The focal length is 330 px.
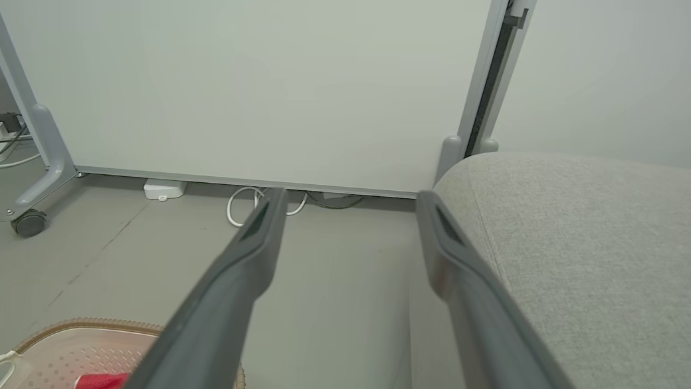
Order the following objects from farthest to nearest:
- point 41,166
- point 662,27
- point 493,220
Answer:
point 41,166 > point 662,27 > point 493,220

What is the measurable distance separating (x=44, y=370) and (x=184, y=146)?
0.49m

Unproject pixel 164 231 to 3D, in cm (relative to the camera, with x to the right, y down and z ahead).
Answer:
(-41.4, 8.5, 74.9)

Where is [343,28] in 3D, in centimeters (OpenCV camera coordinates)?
(-0.5, -30.3, 57.7)

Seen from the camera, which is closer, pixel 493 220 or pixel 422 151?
pixel 493 220

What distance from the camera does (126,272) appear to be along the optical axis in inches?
25.77

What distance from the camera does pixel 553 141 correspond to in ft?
2.22

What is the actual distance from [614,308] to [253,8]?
2.125 feet

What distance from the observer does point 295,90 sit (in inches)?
25.76

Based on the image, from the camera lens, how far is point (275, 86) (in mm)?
652

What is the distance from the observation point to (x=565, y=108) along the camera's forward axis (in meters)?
0.63

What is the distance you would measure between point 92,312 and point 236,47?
0.55 metres

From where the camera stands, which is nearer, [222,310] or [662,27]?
[222,310]

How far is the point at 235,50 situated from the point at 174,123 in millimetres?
233

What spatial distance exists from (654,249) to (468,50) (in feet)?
1.50

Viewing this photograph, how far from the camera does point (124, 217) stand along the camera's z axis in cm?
77.8

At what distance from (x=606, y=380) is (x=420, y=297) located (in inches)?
9.37

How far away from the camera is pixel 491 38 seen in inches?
22.36

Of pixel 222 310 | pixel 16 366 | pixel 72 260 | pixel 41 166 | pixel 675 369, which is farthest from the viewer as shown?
pixel 41 166

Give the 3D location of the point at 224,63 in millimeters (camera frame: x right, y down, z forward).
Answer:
(-240, -258, 632)

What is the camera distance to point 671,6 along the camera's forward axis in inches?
19.57

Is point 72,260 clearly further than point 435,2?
Yes

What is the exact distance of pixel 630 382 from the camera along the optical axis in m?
0.18
